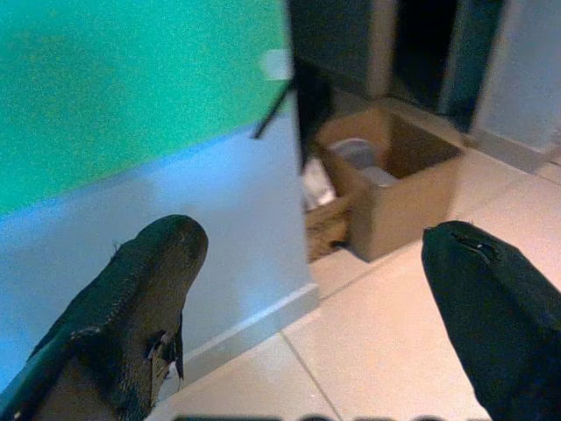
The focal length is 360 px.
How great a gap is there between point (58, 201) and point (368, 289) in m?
0.713

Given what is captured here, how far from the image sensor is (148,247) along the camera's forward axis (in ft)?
0.263

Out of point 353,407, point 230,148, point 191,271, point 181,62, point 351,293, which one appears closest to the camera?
point 191,271

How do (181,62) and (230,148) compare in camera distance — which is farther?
(230,148)

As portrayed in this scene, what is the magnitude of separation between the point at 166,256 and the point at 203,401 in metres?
0.821

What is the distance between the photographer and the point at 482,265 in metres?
0.075

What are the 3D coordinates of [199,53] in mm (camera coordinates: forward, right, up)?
(455, -107, 199)

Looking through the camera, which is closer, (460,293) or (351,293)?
(460,293)

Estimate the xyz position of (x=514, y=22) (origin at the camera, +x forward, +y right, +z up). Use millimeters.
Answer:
(1031, 669, 543)

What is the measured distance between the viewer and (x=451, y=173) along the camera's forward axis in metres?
0.904

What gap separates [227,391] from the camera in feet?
2.579

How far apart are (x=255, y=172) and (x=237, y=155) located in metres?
0.051

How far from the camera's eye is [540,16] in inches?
38.52

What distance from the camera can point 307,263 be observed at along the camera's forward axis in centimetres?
82.0

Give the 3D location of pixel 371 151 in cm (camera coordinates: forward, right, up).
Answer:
(106.1, 26.1, 17.3)

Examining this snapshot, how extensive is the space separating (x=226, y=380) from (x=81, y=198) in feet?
1.753

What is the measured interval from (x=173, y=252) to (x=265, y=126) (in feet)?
1.641

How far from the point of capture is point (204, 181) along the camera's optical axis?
0.564m

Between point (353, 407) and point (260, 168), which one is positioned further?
point (353, 407)

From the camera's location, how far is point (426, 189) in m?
0.897

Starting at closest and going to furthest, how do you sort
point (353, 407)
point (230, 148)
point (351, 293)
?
point (230, 148) → point (353, 407) → point (351, 293)

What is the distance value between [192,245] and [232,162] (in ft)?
1.597

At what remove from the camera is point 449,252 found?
0.292 ft
